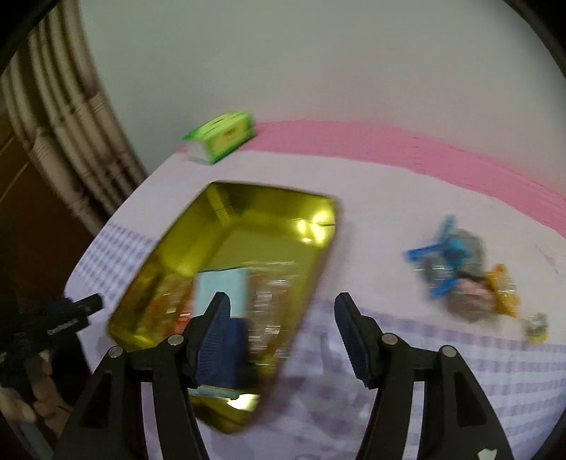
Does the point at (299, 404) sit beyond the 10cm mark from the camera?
Yes
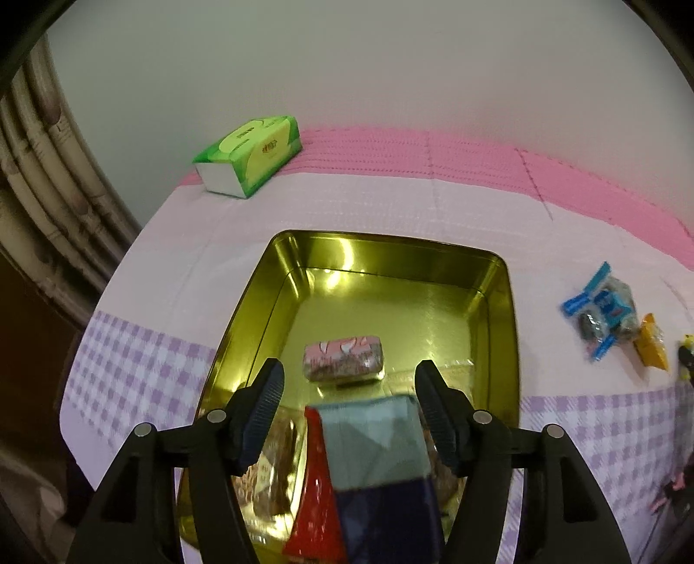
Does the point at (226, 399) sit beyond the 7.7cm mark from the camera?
Yes
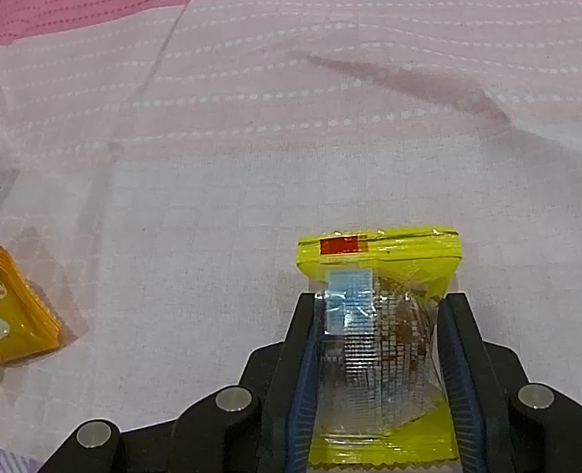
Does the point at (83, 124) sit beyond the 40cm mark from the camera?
No
